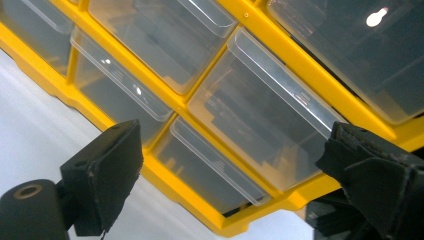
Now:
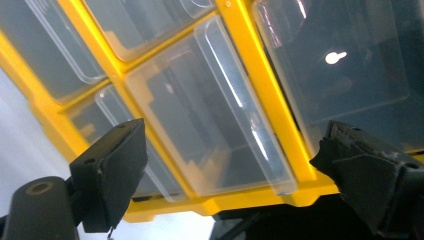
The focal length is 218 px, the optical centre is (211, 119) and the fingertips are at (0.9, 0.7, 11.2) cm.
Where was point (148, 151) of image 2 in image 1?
[223, 163]
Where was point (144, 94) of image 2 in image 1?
[205, 115]
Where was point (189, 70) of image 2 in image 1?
[236, 87]
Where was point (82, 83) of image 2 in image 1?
[157, 123]
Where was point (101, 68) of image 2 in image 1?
[168, 106]
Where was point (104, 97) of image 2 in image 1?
[176, 128]
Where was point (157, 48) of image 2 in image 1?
[203, 75]
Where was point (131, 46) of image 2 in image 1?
[184, 82]
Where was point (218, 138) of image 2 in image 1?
[283, 138]
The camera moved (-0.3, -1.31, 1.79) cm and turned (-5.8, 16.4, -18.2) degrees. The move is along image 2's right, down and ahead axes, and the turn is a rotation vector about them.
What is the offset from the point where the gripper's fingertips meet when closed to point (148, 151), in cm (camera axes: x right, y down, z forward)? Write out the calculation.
Same point in image 1: (223, 163)
Lens distortion: small
Corrected for the turn = (223, 163) rotated by (5.8, -16.4, 18.2) degrees = (150, 133)
Disparity in y = 133 - 151 = -18 px
Pixels from centre = 133 - 119 = 14 px
Depth = (focal length * move down - pixels from centre * move ahead) / disparity = (218 * (-1.31) - 14 * 1.79) / (-18) = (-285.58 - 25.06) / (-18) = -310.64 / (-18) = 17.3 cm
Right of the camera = (x - centre x) * depth / focal length = (148 - 211) * 17.3 / 218 = -5.0 cm
Down from the camera = (y - centre y) * depth / focal length = (151 - 119) * 17.3 / 218 = 2.5 cm
From the fingertips = (right, down, depth) - fingertips = (-5.0, 2.5, 17.3) - (0.9, 0.7, 11.2) = (-5.9, 1.8, 6.1) cm
Between the fingers? no
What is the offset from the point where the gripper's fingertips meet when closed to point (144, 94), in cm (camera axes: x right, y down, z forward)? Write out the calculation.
Same point in image 1: (205, 115)
Lens distortion: small
Corrected for the turn = (205, 115) rotated by (5.8, -16.4, 18.2) degrees = (146, 80)
Disparity in y = 80 - 94 = -14 px
Pixels from centre = 80 - 119 = -39 px
Depth = (focal length * move down - pixels from centre * move ahead) / disparity = (218 * (-1.31) - (-39) * 1.79) / (-14) = (-285.58 - (-69.81)) / (-14) = -215.77 / (-14) = 15.4 cm
Right of the camera = (x - centre x) * depth / focal length = (144 - 211) * 15.4 / 218 = -4.7 cm
Down from the camera = (y - centre y) * depth / focal length = (94 - 119) * 15.4 / 218 = -1.8 cm
From the fingertips = (right, down, depth) - fingertips = (-4.7, -1.8, 15.4) - (0.9, 0.7, 11.2) = (-5.6, -2.5, 4.2) cm
Between the fingers? no
